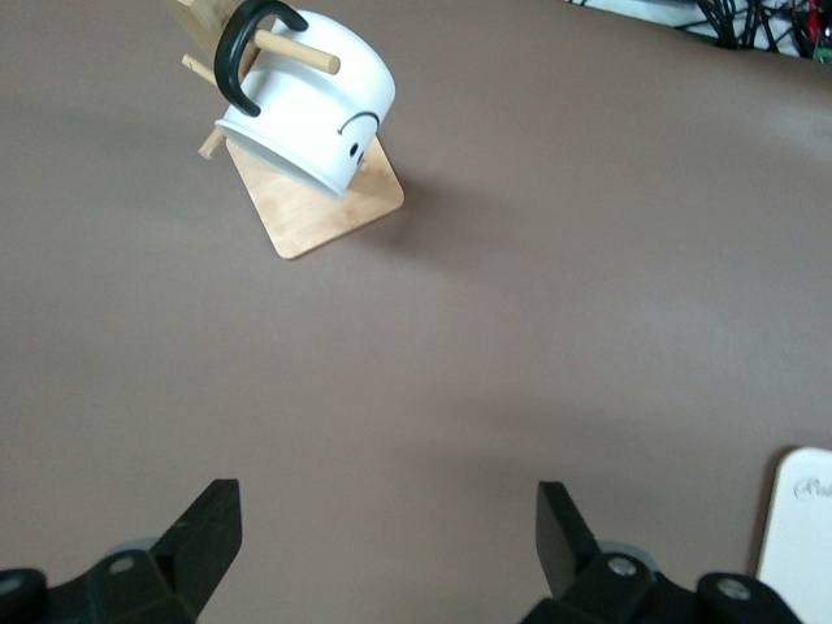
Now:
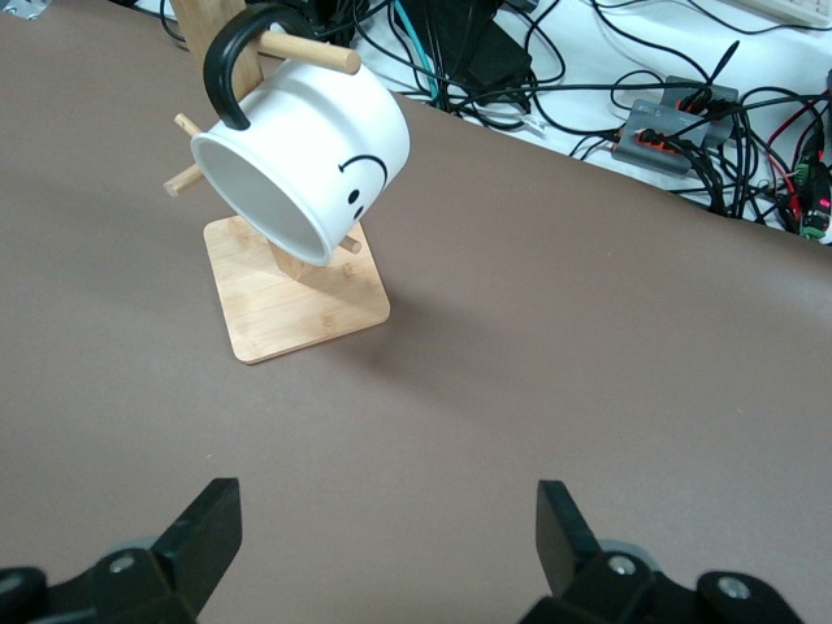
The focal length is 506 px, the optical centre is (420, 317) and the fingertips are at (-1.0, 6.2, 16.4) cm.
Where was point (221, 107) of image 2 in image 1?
[233, 99]
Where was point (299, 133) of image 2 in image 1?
[300, 110]
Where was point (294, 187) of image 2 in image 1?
[305, 158]
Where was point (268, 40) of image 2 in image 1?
[260, 41]
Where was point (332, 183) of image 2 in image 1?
[334, 145]
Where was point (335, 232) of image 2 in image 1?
[343, 181]
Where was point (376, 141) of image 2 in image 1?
[366, 99]
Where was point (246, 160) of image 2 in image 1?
[260, 143]
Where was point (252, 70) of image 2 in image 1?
[250, 49]
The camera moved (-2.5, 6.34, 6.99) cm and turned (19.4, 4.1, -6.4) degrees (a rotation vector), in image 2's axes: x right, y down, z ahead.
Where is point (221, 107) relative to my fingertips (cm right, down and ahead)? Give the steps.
Same point in image 1: (233, 99)
Lens distortion: small
With the camera's turn undone = (233, 99) rotated by (-19.4, -4.1, 6.4) degrees = (224, 259)
Shift in y = 259 − 107 = 152 px
Pixels from centre = 259 − 317 = -58 px
Depth = (focal length × move down − pixels from centre × move ahead) ÷ shift = (506 × 6.34 − (-58) × 6.99) ÷ 152 = (3208.04 − (-405.42)) ÷ 152 = 3613.46 ÷ 152 = 23.8 cm
Right of the camera = (x − centre x) × depth ÷ focal length = (221 − 420) × 23.8 ÷ 506 = -9.4 cm
Down from the camera = (y − centre y) × depth ÷ focal length = (107 − 317) × 23.8 ÷ 506 = -9.9 cm
From the fingertips = (right, down, depth) − fingertips = (-9.4, -9.9, 23.8) − (-1.0, 6.2, 16.4) = (-8.4, -16.1, 7.4) cm
Would closing now pinch that exact spot? no
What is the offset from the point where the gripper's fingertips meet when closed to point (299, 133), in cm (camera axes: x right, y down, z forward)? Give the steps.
Same point in image 1: (300, 110)
Lens distortion: small
With the camera's turn undone = (300, 110) rotated by (-19.4, -4.1, 6.4) degrees = (285, 277)
Shift in y = 277 − 133 = 144 px
Pixels from centre = 277 − 317 = -40 px
Depth = (focal length × move down − pixels from centre × move ahead) ÷ shift = (506 × 6.34 − (-40) × 6.99) ÷ 144 = (3208.04 − (-279.6)) ÷ 144 = 3487.64 ÷ 144 = 24.2 cm
Right of the camera = (x − centre x) × depth ÷ focal length = (299 − 420) × 24.2 ÷ 506 = -5.8 cm
Down from the camera = (y − centre y) × depth ÷ focal length = (133 − 317) × 24.2 ÷ 506 = -8.8 cm
From the fingertips = (right, down, depth) − fingertips = (-5.8, -8.8, 24.2) − (-1.0, 6.2, 16.4) = (-4.8, -15.0, 7.8) cm
Would closing now pinch that exact spot? no
